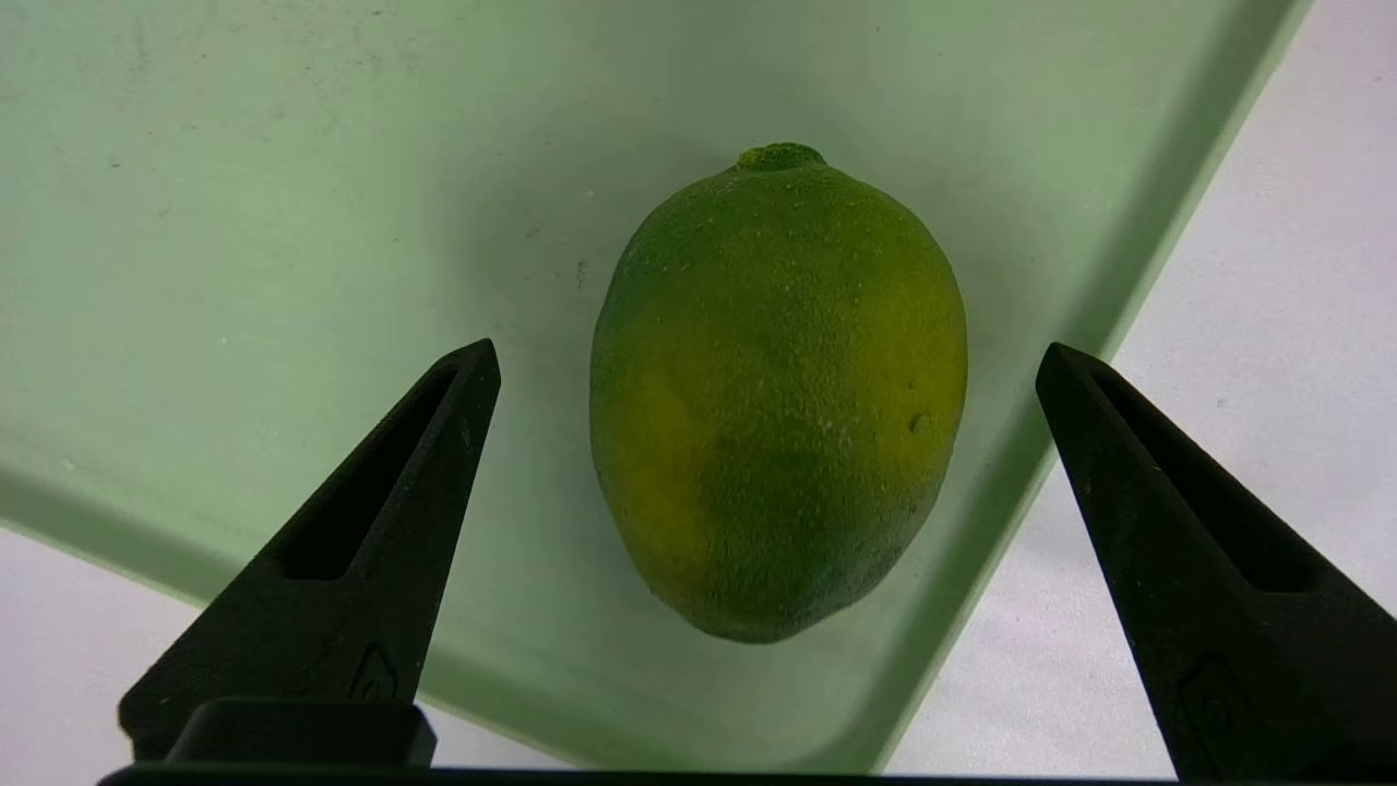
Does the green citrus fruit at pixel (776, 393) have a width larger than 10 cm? No.
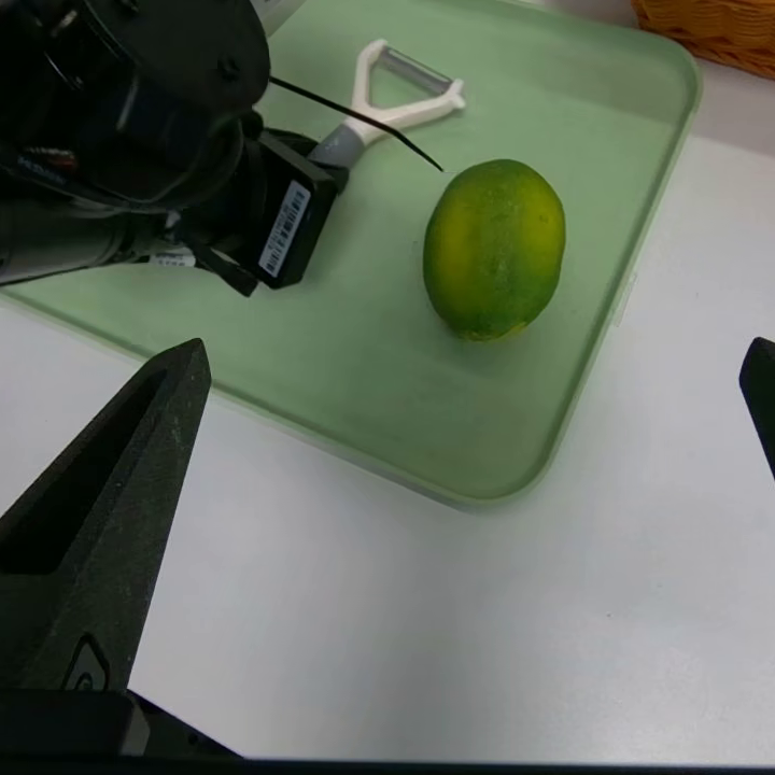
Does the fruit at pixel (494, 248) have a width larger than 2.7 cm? Yes.
